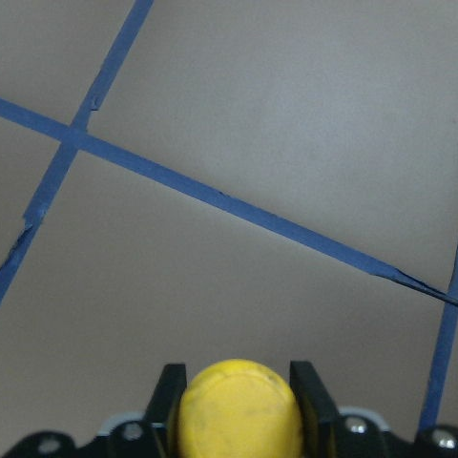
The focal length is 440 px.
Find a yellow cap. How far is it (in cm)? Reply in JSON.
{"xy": [239, 412], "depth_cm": 13.0}
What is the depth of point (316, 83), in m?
0.28
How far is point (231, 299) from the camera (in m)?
0.24
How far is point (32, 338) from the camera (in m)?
0.22
